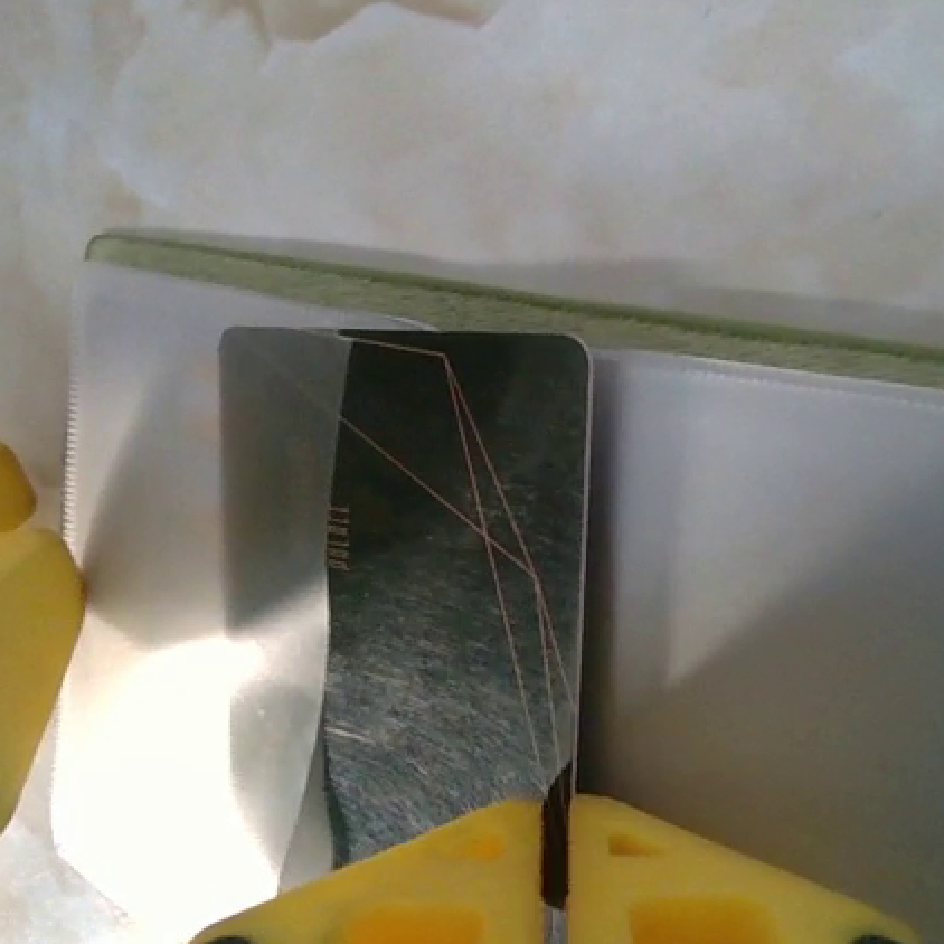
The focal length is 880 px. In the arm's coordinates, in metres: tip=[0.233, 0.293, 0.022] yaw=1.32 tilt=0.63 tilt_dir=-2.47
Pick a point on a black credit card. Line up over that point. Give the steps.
Black credit card: at (448, 549)
Where the gripper would land: (595, 812)
Offset right in the picture: about -0.012 m
Offset up in the picture: about 0.031 m
Picture right, in the arm's axes = (cos(yaw), sin(yaw)) = (cos(1.32), sin(1.32)) = (0.248, 0.969)
Picture up, in the arm's axes = (-sin(yaw), cos(yaw)) = (-0.969, 0.248)
Move = offset right * picture right + offset up * picture up = -0.012 * (0.248, 0.969) + 0.031 * (-0.969, 0.248) = (-0.033, -0.004) m
New position = tip + move = (0.233, 0.293) + (-0.033, -0.004) = (0.200, 0.289) m
Length of the move = sqrt((-0.033)^2 + (-0.004)^2) = 0.033 m
Lined up to begin with (within 0.02 m)? 0.033 >= 0.02, so no
